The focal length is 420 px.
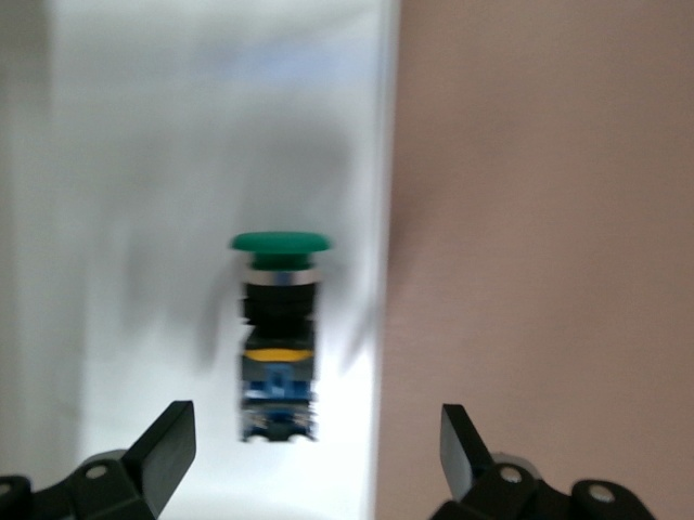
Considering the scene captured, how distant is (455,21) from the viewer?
0.811 feet

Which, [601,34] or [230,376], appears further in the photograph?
[601,34]

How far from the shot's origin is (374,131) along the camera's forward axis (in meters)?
0.185

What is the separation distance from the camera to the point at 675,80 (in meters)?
0.257

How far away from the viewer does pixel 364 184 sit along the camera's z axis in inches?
7.40

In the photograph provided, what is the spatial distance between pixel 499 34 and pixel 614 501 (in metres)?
0.248

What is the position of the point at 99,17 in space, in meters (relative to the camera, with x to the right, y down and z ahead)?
(-0.111, -0.108, 0.184)

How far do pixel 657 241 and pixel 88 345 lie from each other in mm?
338

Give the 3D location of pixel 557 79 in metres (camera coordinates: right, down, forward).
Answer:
(0.127, -0.111, 0.254)

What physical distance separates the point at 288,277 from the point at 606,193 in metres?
0.221

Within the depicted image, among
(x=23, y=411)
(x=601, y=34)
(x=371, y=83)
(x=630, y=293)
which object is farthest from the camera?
(x=630, y=293)

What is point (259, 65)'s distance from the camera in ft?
0.601

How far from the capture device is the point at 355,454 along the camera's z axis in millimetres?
198

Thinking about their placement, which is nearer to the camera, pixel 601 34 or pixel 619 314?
pixel 601 34

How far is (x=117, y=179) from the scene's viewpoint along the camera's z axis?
0.627 feet

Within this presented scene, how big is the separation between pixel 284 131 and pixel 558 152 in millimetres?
176

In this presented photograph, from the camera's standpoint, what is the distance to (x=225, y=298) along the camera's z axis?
7.81 inches

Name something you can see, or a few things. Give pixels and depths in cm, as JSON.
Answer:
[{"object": "button", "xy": [279, 325], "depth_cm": 15.9}]
